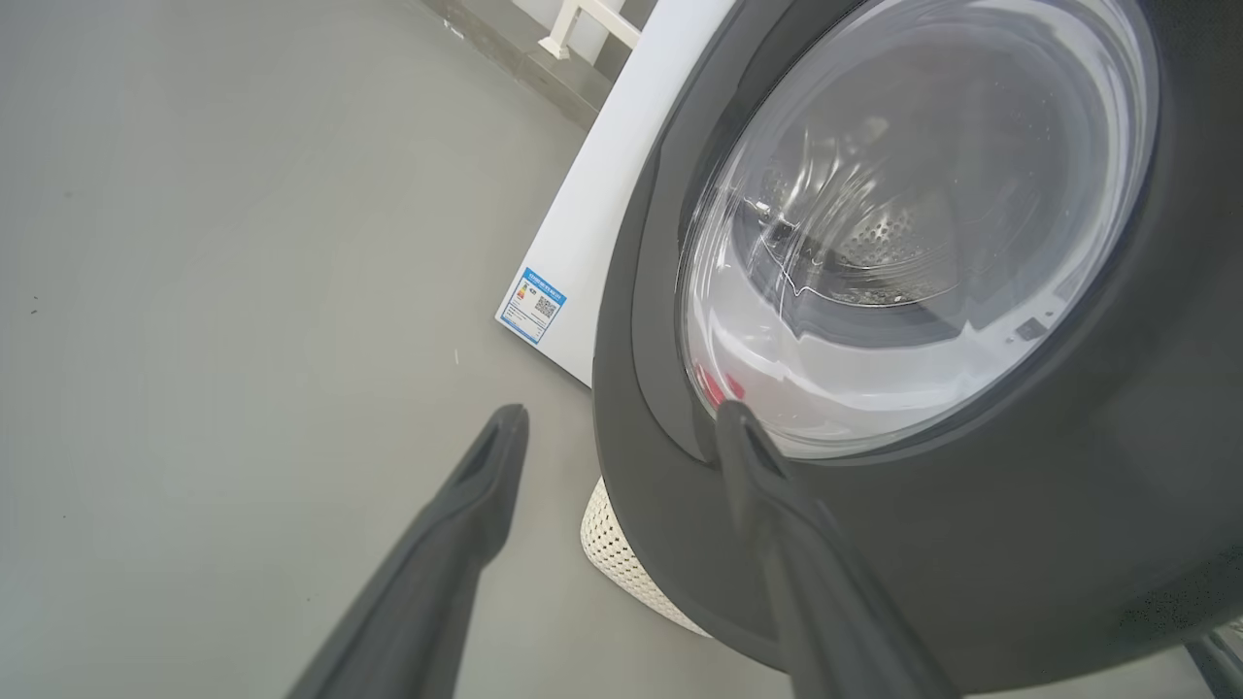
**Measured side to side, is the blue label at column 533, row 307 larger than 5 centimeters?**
yes

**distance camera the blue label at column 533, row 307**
around 70.4 centimeters

